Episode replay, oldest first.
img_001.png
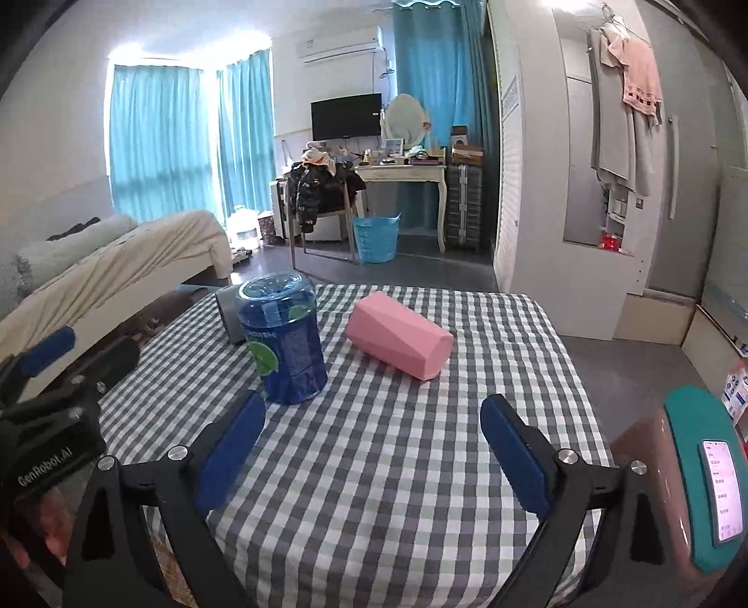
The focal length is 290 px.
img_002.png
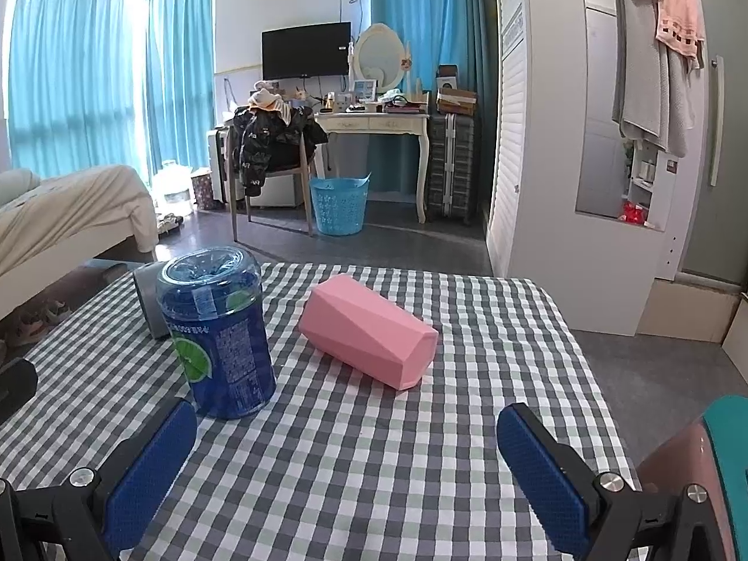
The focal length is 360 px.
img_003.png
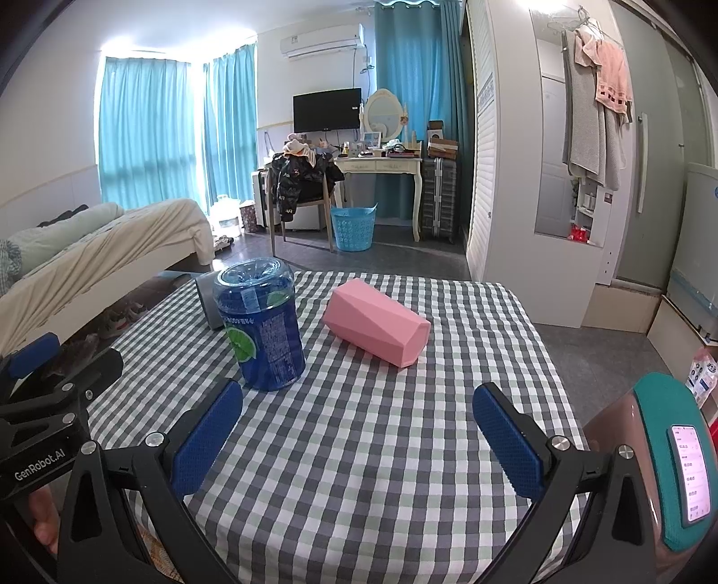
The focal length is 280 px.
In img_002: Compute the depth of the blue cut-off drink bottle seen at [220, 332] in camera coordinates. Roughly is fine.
around 21 cm
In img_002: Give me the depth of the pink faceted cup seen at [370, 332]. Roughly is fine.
around 26 cm
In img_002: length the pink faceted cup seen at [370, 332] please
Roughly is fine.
around 11 cm
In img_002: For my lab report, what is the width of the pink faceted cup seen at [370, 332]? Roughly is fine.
around 6 cm
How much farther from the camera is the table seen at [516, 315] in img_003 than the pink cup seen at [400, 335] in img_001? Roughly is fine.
7 cm
